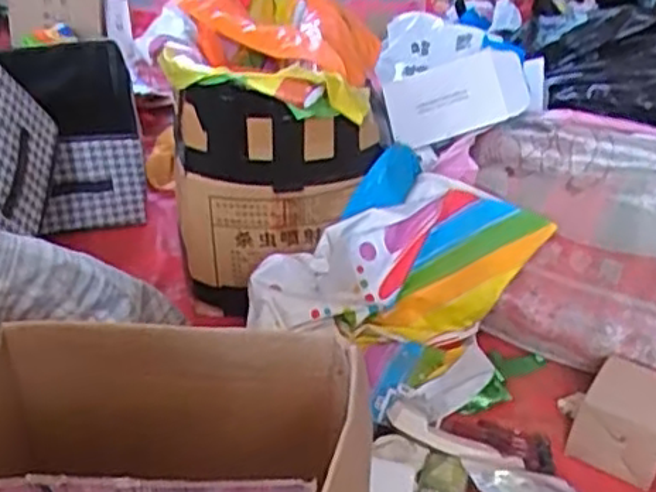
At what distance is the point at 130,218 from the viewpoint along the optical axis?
1.55m

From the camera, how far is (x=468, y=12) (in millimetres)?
2161

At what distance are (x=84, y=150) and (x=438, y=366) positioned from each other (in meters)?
0.81

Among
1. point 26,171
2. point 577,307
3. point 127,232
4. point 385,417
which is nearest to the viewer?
point 385,417

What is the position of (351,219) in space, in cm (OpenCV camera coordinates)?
(3.5, -3.9, 120.2)

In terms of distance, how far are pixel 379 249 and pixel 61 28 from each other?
1.38 m

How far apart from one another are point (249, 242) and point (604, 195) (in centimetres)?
53.7

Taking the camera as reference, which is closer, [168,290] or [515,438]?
[515,438]

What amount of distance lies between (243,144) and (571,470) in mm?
626

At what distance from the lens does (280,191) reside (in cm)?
116.4

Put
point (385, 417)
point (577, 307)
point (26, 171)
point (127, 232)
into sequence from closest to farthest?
point (385, 417), point (577, 307), point (26, 171), point (127, 232)

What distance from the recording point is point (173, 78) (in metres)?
1.20

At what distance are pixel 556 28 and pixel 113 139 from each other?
0.95m

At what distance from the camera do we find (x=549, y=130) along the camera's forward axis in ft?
4.02

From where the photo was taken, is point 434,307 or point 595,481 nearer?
point 595,481

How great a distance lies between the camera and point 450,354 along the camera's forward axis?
3.778 ft

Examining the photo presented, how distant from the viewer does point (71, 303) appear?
3.341ft

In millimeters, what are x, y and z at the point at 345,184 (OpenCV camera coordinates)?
(26, -91, 1200)

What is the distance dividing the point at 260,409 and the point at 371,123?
1.708ft

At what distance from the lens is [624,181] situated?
47.58 inches

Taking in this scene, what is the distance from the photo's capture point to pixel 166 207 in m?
1.65

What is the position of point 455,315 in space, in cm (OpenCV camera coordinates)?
(19.1, 10.5, 121.3)

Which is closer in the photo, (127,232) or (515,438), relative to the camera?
(515,438)
